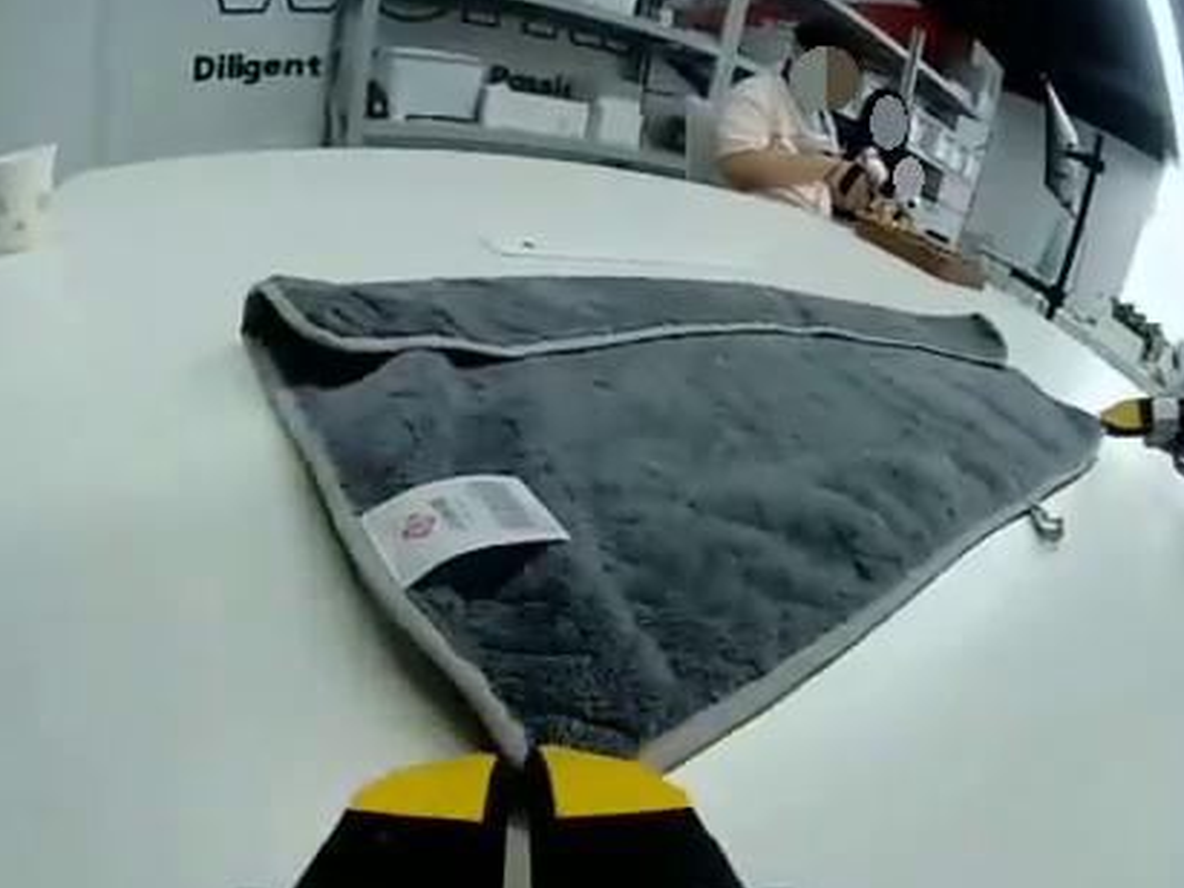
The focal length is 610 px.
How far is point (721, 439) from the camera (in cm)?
24.4
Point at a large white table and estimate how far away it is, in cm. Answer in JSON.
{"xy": [12, 543], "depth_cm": 14.8}
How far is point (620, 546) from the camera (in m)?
0.176
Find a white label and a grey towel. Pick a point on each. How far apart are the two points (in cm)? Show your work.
White label: pixel (465, 523), depth ≈ 15.6 cm
Grey towel: pixel (689, 485), depth ≈ 21.0 cm
Difference across the image ≈ 7.6 cm
Depth difference = 21.0 − 15.6 = 5.4 cm
Total distance = √(difference across the image² + depth difference²) = √(7.6² + 5.4²) = 9.3 cm
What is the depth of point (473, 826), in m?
0.081
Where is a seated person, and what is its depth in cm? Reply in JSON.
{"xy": [785, 116], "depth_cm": 126.1}
